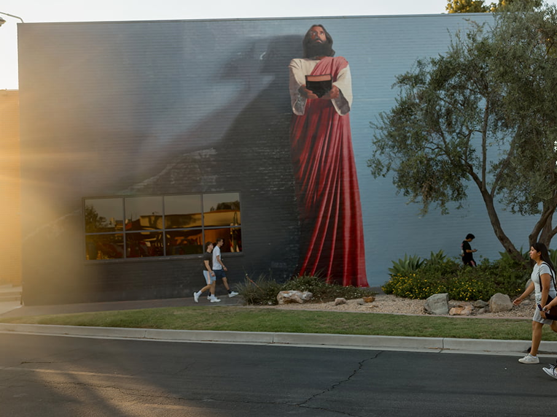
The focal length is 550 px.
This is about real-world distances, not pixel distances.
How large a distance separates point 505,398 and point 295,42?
1563cm

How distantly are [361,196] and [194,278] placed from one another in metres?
6.27

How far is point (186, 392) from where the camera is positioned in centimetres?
673

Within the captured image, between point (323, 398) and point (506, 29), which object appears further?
point (506, 29)

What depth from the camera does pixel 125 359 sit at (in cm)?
907

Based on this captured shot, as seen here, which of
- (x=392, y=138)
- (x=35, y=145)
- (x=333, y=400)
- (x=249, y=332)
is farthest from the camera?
(x=35, y=145)

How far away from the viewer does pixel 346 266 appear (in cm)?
1867

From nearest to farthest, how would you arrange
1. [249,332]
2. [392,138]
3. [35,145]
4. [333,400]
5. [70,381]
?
[333,400] → [70,381] → [249,332] → [392,138] → [35,145]

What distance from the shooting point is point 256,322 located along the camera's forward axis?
11431mm

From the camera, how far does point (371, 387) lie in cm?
668

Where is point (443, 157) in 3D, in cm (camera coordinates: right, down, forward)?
(476, -146, 1590)

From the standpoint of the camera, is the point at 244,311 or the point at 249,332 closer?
the point at 249,332

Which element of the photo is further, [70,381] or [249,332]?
[249,332]

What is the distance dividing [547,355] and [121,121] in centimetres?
1503

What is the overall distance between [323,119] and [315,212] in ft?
10.6

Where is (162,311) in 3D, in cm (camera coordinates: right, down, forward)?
(-289, 256, 1386)

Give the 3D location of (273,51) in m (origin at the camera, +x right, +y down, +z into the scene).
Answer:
(-0.17, -5.48, 19.29)

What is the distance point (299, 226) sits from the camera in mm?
18710

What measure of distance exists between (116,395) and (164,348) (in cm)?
333

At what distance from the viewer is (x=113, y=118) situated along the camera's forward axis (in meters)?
18.8

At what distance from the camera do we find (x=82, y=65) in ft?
61.9

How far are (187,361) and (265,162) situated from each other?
11.0m

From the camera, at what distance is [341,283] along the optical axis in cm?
1867
